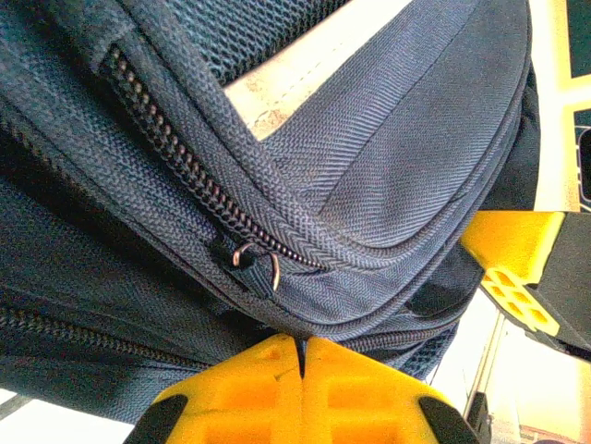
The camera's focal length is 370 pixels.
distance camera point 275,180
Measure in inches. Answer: Around 2.9 inches.
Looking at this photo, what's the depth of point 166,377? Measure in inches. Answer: Approximately 3.8 inches.
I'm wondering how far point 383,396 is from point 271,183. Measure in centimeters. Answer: Just about 4.6 centimeters.
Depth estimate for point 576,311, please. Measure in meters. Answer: Roughly 0.146 meters.
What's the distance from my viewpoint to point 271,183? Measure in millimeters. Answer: Roughly 75 millimeters from the viewpoint.
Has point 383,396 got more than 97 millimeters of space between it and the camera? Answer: No.
